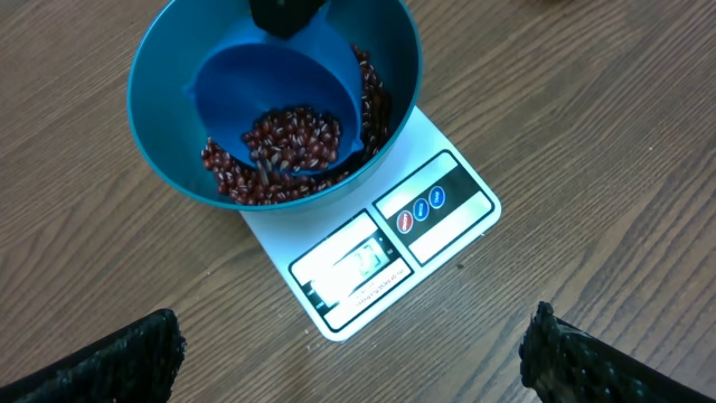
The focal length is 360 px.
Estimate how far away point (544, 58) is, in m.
0.302
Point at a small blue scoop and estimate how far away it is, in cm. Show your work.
Location: (264, 73)
Edges: (195, 105), (361, 81)
Span in pixels = sqrt((361 - 195)^2 + (105 - 81)^2) = 168 px
Real span: about 8.4 cm
Depth = focal length * real span / span in pixels = 360 * 8.4 / 168 = 18.0 cm
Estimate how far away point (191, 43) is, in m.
0.240
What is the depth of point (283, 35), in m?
0.141
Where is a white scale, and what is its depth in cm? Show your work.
Location: (354, 250)
Edges: (286, 281), (463, 159)
Span in pixels = sqrt((463 - 286)^2 + (281 - 159)^2) = 215 px
Real span: about 15.2 cm
Depth = focal length * real span / span in pixels = 360 * 15.2 / 215 = 25.5 cm
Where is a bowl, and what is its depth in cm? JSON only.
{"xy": [374, 22], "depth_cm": 23.8}
